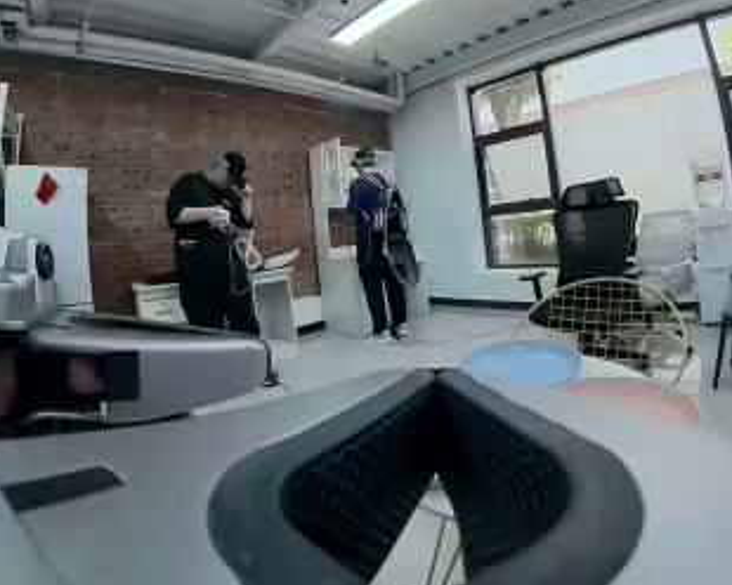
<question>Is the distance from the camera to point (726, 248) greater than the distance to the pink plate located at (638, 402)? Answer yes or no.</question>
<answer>Yes</answer>
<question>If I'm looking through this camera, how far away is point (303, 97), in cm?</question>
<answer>~349.9 cm</answer>
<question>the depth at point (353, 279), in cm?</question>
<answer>~339.1 cm</answer>
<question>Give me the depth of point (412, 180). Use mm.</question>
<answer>~4253 mm</answer>
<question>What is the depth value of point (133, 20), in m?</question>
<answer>~2.239 m</answer>
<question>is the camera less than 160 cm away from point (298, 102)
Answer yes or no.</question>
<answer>No</answer>
